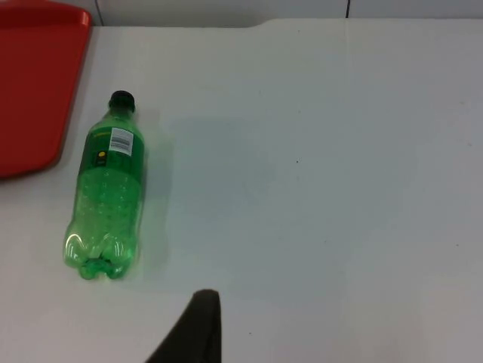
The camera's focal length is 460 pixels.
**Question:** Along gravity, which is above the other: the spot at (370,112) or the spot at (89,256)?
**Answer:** The spot at (89,256)

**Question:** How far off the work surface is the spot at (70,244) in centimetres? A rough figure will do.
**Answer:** About 4 cm

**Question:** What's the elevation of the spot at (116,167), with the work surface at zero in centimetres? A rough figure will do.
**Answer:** About 6 cm

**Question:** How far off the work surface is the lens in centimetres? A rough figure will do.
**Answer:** About 39 cm

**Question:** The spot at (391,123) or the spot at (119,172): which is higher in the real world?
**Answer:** The spot at (119,172)

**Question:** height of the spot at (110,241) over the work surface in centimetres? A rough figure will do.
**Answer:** About 4 cm

